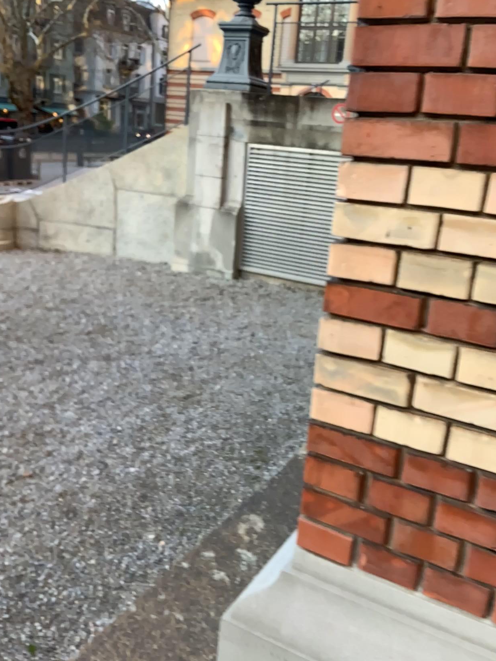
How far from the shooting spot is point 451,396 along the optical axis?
3.63 feet

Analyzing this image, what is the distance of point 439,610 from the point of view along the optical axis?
1.21 metres

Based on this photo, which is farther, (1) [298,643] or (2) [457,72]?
(1) [298,643]

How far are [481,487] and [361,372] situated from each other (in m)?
0.28

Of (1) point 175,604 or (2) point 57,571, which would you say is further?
(2) point 57,571

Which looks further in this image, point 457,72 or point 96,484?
point 96,484

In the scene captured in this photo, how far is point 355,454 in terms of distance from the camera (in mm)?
1221

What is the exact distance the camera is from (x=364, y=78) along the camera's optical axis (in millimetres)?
1056

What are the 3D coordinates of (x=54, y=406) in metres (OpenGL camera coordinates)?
(-1.20, -0.47, -4.00)

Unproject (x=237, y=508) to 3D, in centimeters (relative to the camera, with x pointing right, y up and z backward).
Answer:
(-5, -84, -306)

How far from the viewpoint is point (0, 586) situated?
2.44 m

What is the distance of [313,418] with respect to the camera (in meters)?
1.25

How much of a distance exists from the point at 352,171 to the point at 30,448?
2.88 metres

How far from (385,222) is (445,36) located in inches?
11.8

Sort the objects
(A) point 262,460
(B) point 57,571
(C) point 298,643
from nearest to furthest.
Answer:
1. (C) point 298,643
2. (B) point 57,571
3. (A) point 262,460

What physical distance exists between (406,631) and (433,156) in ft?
2.84

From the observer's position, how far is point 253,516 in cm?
297

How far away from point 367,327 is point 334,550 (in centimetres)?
46

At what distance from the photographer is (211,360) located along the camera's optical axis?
4.97 metres

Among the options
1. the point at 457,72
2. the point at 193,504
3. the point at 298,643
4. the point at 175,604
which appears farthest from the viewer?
the point at 193,504

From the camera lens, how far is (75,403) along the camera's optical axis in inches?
160

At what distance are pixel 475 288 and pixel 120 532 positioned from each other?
2214 millimetres

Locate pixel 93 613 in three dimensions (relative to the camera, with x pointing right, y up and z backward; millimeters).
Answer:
(-554, -1017, -2343)
